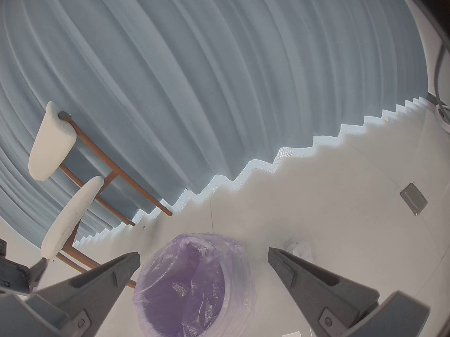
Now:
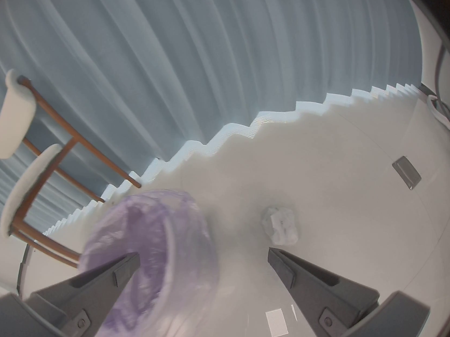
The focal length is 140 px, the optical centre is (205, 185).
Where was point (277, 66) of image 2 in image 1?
[296, 107]
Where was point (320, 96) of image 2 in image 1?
[335, 130]
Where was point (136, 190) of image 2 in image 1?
[167, 217]
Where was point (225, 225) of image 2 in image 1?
[253, 255]
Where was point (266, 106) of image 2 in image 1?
[286, 142]
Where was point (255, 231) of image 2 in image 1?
hidden
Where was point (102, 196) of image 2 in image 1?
[132, 220]
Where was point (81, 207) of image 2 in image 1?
[110, 227]
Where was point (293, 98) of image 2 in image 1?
[310, 134]
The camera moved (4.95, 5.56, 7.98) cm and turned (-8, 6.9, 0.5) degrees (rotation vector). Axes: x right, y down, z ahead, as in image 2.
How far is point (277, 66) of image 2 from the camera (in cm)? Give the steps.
Same point in image 1: (296, 107)
Lens distortion: too large to triangulate
Depth ≈ 39.7 cm
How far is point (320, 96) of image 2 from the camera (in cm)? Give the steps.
Same point in image 1: (335, 130)
Lens distortion: too large to triangulate
Depth ≈ 47.2 cm
